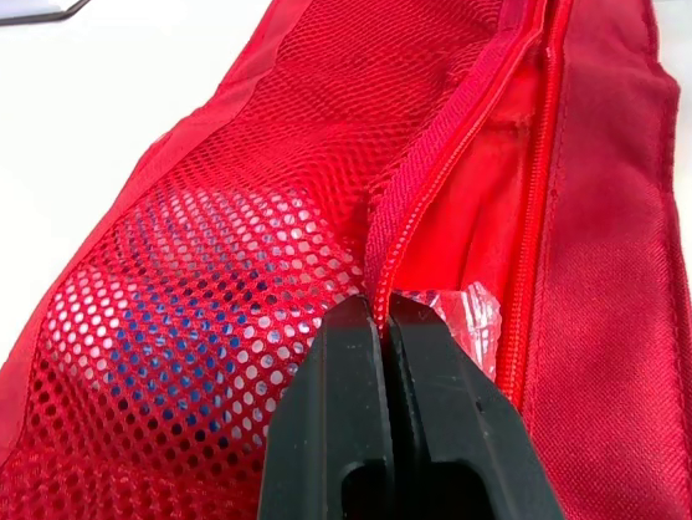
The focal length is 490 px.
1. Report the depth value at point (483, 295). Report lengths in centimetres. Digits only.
11
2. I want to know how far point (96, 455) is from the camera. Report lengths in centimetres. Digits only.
10
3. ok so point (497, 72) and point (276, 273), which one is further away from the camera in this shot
point (497, 72)
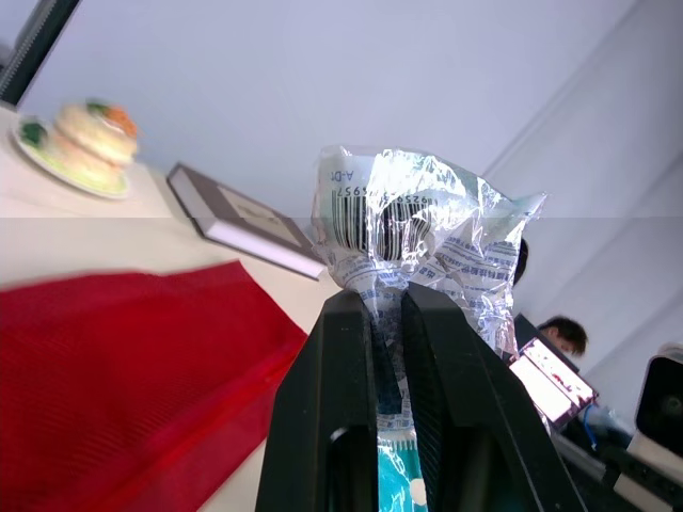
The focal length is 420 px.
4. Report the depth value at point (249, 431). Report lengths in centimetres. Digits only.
29
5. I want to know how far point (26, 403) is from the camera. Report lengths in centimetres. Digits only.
20
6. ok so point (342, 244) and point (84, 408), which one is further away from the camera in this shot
point (84, 408)
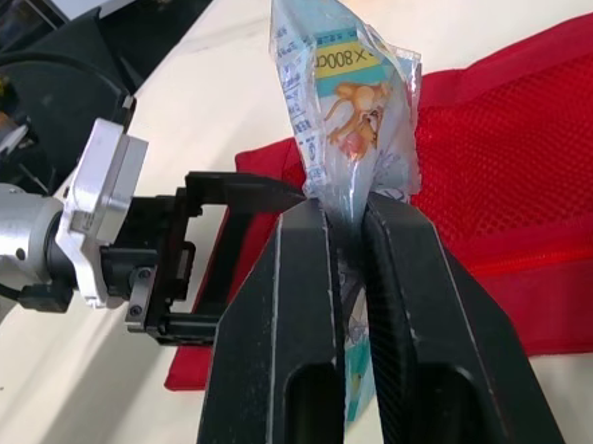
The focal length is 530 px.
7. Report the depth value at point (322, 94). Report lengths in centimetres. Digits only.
10
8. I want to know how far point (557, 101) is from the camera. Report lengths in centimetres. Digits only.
25
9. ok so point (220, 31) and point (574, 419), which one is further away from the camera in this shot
point (220, 31)
